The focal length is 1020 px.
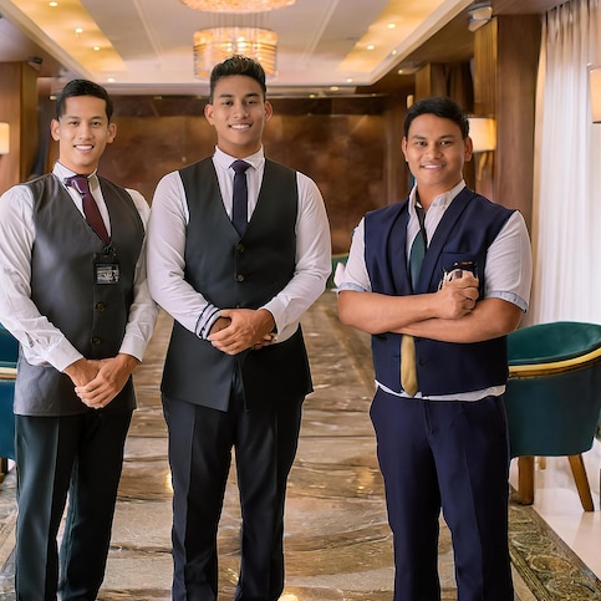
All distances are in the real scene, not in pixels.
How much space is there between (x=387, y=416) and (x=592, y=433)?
7.77ft

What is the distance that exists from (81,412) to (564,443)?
2775mm

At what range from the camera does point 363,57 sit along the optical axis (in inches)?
551

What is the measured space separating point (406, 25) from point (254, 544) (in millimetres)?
9387

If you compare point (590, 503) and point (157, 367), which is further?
point (157, 367)

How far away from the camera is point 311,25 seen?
1110 cm

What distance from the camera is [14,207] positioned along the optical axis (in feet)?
9.33

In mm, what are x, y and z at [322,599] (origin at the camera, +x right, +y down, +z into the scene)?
(83, 1102, 3771)

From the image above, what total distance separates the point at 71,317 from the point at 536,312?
6381mm

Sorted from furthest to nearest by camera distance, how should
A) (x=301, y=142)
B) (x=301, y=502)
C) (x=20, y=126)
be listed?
(x=301, y=142)
(x=20, y=126)
(x=301, y=502)

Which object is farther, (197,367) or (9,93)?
(9,93)

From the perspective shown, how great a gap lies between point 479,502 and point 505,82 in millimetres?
6249

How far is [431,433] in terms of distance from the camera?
2.89 meters

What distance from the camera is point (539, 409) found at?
4.85 m

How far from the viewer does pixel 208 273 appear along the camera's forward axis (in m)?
2.96

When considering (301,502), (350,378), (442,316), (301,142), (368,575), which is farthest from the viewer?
(301,142)

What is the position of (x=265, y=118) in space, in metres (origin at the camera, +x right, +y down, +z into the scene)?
(-0.11, -0.55, 3.12)

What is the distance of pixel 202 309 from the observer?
2.87 meters

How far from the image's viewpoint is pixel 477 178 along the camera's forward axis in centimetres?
922

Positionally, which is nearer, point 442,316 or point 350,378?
point 442,316

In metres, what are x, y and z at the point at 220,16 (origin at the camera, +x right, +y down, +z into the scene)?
(-0.86, -3.07, 11.12)

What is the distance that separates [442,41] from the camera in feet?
33.0

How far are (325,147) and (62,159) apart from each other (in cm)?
1399
